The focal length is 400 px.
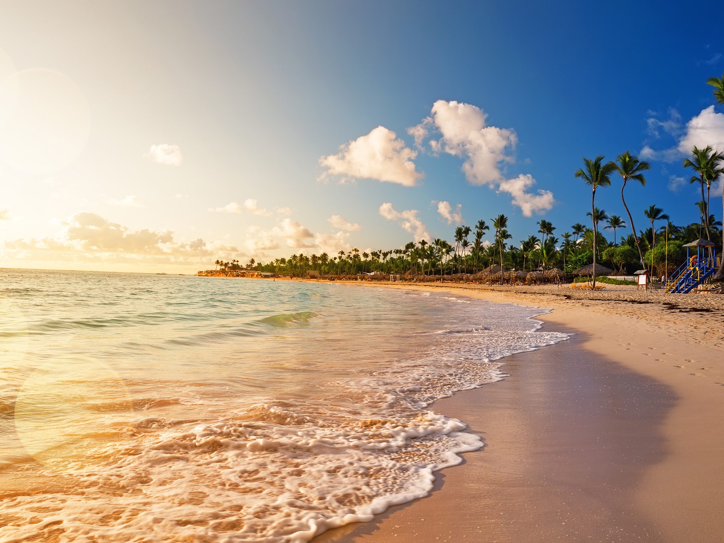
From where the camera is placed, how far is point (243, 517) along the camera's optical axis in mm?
2404

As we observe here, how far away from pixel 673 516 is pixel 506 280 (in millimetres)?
73071

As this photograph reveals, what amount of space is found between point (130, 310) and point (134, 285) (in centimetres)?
4428

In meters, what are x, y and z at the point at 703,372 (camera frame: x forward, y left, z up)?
(5.82, -5.04, -1.50)

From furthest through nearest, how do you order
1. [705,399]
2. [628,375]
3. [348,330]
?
[348,330]
[628,375]
[705,399]

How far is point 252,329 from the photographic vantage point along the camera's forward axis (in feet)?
42.7

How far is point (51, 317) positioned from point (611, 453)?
1694cm

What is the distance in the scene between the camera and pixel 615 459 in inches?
123

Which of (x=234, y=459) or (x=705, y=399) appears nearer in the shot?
(x=234, y=459)

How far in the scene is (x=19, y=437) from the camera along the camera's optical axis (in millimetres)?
3802

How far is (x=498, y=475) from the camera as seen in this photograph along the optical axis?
2.93m

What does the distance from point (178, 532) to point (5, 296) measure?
31454 mm

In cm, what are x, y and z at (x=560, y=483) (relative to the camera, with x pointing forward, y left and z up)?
(276, -138, -148)

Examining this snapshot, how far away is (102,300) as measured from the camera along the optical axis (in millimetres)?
23481

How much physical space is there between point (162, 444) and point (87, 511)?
1013 mm

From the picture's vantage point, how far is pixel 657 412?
14.0 ft

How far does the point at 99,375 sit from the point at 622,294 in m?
31.9

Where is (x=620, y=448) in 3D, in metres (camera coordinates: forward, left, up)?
(3.34, -2.18, -1.50)

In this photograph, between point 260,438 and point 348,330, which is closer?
point 260,438

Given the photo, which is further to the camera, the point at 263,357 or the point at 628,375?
the point at 263,357

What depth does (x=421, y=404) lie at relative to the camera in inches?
190

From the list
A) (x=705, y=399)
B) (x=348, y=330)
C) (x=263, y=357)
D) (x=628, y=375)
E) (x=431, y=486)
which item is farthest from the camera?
(x=348, y=330)

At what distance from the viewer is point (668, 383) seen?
541 centimetres
